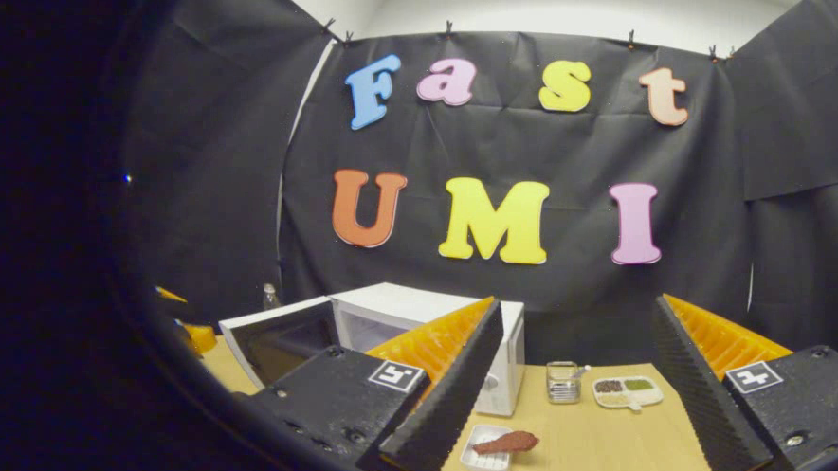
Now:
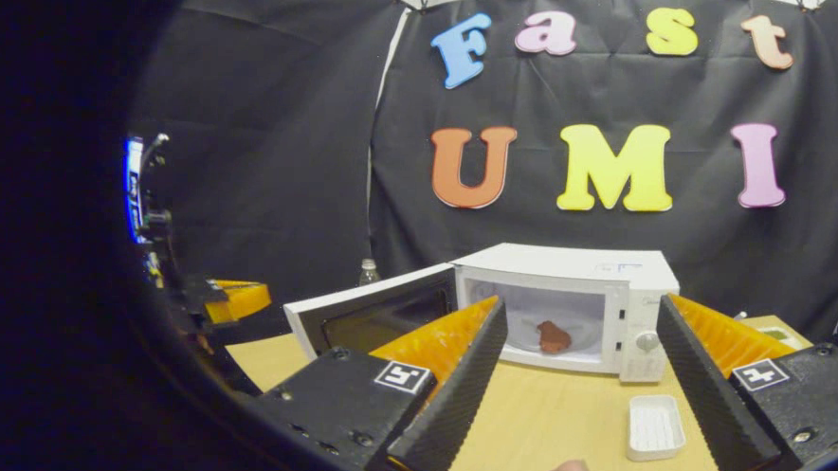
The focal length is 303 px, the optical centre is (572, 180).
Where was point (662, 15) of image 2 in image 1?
[559, 69]
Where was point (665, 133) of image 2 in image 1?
[545, 190]
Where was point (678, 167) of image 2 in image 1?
[554, 223]
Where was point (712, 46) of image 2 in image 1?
[604, 102]
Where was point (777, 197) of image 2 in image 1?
[652, 255]
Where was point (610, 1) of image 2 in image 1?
[513, 51]
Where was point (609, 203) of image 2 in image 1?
[486, 254]
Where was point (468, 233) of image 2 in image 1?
[361, 269]
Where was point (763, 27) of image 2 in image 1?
[662, 81]
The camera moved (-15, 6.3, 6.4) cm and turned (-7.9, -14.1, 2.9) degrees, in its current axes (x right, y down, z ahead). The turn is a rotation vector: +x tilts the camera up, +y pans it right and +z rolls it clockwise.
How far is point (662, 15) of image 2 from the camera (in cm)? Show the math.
Match in image 1: (559, 69)
Lens distortion: too large to triangulate
Depth ≈ 96.5 cm
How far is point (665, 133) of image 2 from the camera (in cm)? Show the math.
Match in image 1: (545, 190)
Lens distortion: too large to triangulate
Depth ≈ 92.9 cm
